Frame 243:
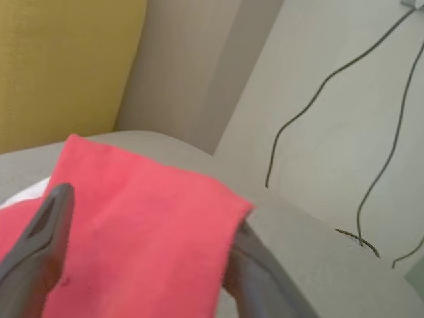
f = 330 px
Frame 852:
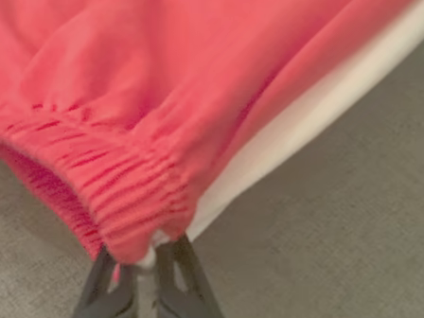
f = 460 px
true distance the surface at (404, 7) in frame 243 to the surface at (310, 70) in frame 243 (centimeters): 20
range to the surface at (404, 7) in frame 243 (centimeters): 72
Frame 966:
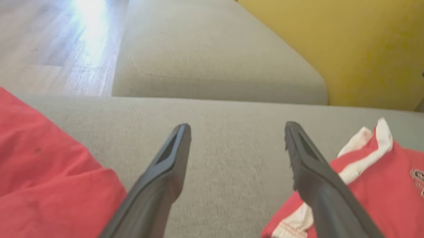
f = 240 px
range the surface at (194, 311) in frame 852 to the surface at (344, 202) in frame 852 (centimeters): 14
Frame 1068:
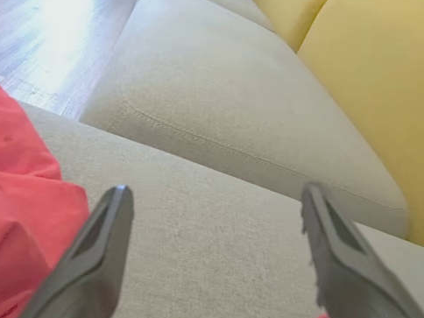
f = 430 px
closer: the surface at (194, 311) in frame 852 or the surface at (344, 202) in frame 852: surface at (194, 311) in frame 852
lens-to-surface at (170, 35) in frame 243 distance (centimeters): 64
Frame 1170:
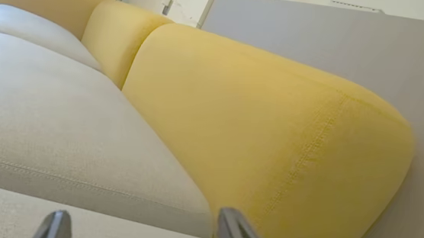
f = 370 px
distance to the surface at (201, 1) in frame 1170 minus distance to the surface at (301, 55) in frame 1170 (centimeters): 72
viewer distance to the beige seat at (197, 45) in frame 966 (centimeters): 60
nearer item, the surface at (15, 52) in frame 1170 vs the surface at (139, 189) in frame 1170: surface at (139, 189) in frame 1170
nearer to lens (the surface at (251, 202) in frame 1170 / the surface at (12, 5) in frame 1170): surface at (251, 202) in frame 1170
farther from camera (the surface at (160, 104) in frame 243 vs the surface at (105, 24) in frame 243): surface at (160, 104) in frame 243
